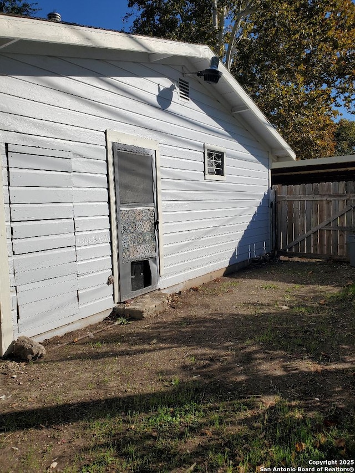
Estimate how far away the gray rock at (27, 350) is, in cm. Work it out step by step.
Edge pixels: (11, 351), (46, 351)
Real size ≈ 37.6 cm
Apparent size = 46 - 11 = 35 px
Focal length ≈ 340 px
Distance = focal length × real size / apparent size = 340 × 37.6 / 35 = 365.3 cm
